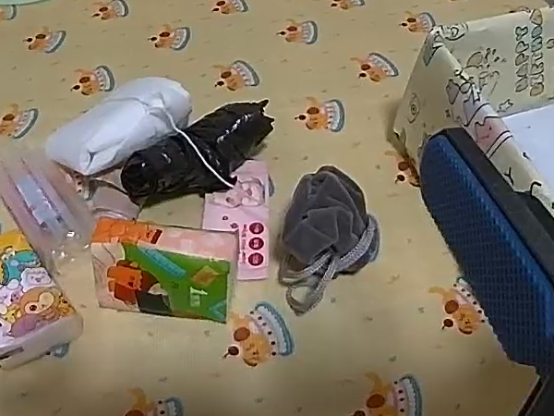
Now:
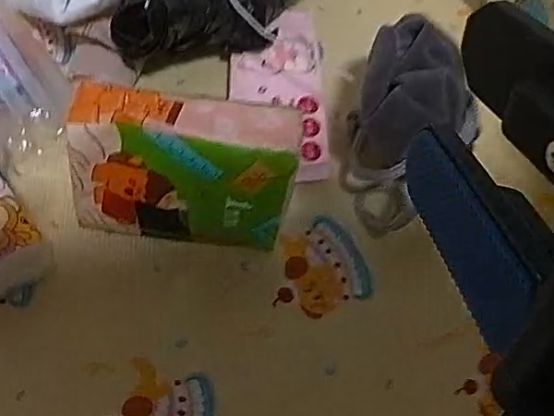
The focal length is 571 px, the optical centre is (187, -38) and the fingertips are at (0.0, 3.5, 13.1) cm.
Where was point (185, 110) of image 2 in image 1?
[163, 235]
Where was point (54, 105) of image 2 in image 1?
[83, 230]
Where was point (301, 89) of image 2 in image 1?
[252, 217]
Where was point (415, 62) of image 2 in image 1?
[320, 202]
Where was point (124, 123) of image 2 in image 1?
[125, 243]
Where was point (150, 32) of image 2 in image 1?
[146, 183]
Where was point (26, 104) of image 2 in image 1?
[63, 228]
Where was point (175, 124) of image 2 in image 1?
[156, 243]
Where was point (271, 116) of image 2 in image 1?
[217, 239]
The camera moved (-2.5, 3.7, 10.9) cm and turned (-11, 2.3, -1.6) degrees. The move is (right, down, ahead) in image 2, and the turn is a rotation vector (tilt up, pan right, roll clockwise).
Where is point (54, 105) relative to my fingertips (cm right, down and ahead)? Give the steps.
Same point in image 1: (83, 230)
Lens distortion: too large to triangulate
Depth by eye ≈ 22.0 cm
Right of the camera ≈ -5.3 cm
Down from the camera ≈ 5.7 cm
Offset = (right, down, depth) − fingertips = (-5.3, 5.7, 22.0) − (0.0, 3.5, 13.1) = (-5.3, 2.2, 8.9) cm
Between the fingers? no
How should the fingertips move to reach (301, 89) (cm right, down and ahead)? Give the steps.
Same point in image 1: (252, 217)
Lens distortion: large, but it has little effect on this depth
Corrected for the turn = (252, 217) rotated by (11, -2.3, 1.6) degrees = (220, 95)
Disparity in x = 220 − 301 = -81 px
Pixels from centre = 220 − 187 = 33 px
Depth = (focal length × move right − pixels from centre × move ahead) / disparity = (571 × (-2.5) − 33 × 10.9) / (-81) = (-1427.5 − 359.7) / (-81) = -1787.2 / (-81) = 22.1 cm
Right of the camera ≈ 4.6 cm
Down from the camera ≈ 5.0 cm
Offset = (right, down, depth) − fingertips = (4.6, 5.0, 22.1) − (0.0, 3.5, 13.1) = (4.6, 1.5, 9.0) cm
Between the fingers? no
